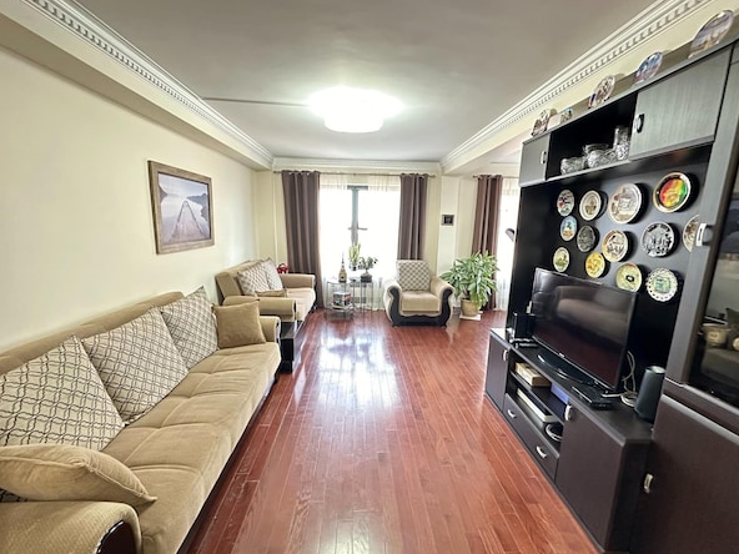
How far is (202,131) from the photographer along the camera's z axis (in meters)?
3.00

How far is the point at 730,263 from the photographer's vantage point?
3.79 feet

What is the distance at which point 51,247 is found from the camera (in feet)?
5.94

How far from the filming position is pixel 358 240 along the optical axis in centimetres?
564

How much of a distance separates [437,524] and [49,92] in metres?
3.07

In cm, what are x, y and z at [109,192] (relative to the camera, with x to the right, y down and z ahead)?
(-178, -57, 223)

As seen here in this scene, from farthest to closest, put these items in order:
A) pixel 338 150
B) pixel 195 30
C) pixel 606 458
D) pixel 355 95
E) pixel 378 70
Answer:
pixel 338 150
pixel 355 95
pixel 378 70
pixel 195 30
pixel 606 458

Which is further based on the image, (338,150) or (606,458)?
(338,150)

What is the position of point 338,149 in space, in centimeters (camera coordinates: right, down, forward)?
(-42, -176, 452)

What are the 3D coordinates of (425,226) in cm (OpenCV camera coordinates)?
(96, -86, 559)

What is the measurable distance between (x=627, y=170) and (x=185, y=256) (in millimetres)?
3605

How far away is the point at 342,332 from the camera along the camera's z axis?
14.8ft

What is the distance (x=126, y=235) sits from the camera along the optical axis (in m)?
2.41

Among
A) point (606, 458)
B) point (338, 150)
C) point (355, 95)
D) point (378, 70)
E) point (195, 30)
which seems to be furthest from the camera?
point (338, 150)

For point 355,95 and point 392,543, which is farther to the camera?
point 355,95

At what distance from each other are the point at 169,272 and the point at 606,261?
3448mm

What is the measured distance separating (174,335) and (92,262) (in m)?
0.67

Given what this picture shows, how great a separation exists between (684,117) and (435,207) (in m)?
4.36

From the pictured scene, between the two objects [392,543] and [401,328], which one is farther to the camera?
[401,328]

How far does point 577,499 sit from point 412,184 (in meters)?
4.63

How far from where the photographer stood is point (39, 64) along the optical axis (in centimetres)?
173

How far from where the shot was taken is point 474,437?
2.30 meters

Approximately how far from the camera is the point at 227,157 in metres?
4.28
